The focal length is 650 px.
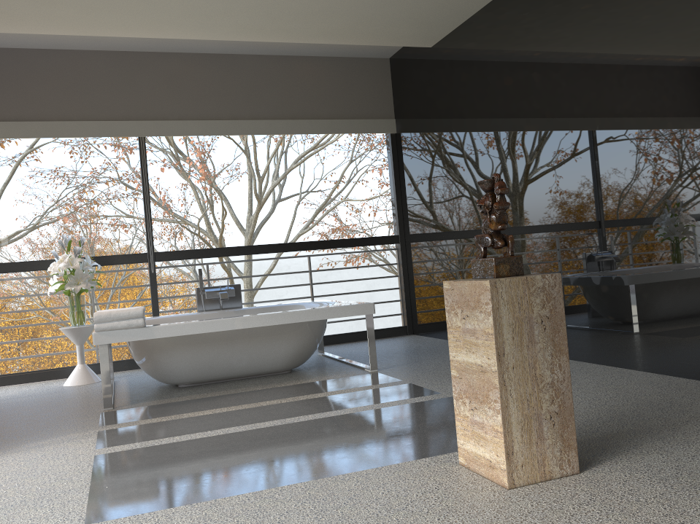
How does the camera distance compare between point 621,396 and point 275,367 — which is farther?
point 275,367

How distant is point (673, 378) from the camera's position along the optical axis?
3671 mm

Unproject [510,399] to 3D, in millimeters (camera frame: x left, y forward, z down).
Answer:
(-535, 2172, 457)

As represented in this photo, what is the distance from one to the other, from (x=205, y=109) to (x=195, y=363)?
110 inches

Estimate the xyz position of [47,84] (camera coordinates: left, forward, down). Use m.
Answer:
(2.75, 5.82, -1.62)

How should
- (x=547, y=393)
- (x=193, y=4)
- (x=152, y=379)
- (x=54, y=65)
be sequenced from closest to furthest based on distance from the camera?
(x=547, y=393)
(x=193, y=4)
(x=152, y=379)
(x=54, y=65)

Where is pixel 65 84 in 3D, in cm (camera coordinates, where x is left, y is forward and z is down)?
(261, 587, -162)

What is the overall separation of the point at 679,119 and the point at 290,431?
8.72ft

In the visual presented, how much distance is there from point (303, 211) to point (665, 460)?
21.3 ft

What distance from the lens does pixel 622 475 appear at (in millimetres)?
2204

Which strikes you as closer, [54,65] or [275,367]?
[275,367]

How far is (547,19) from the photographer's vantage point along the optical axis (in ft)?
14.7

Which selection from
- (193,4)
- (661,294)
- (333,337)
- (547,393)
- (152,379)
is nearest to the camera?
(547,393)

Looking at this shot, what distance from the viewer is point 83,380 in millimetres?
5339

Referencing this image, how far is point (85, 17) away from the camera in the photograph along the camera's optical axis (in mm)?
4727

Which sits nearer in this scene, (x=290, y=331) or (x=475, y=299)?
(x=475, y=299)

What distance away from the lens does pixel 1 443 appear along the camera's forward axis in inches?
136

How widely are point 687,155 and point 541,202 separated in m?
1.29

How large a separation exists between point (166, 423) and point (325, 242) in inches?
132

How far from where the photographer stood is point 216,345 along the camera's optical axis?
4.63 m

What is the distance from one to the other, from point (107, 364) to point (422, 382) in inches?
79.8

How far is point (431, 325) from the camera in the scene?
656cm

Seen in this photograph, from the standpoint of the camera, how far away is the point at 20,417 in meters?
4.15
